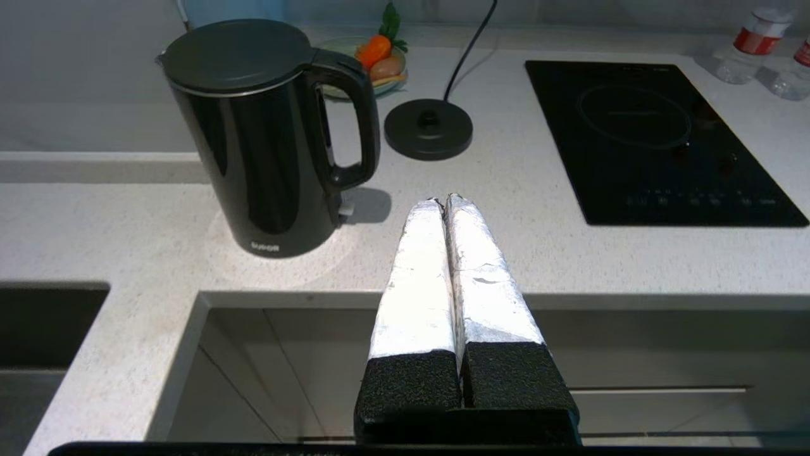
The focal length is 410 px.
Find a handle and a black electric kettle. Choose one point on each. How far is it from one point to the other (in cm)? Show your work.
Handle: at (336, 70), depth ~ 35.7 cm
Black electric kettle: at (245, 70), depth ~ 33.9 cm
Difference in the image plane ~ 7.3 cm
Depth difference = 35.7 - 33.9 = 1.8 cm
Straight-line distance = sqrt(difference in the image plane**2 + depth difference**2) = sqrt(7.3**2 + 1.8**2) = 7.5 cm
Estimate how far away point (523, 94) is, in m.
0.740
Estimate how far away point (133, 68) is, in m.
0.451
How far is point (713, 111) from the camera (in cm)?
72.1
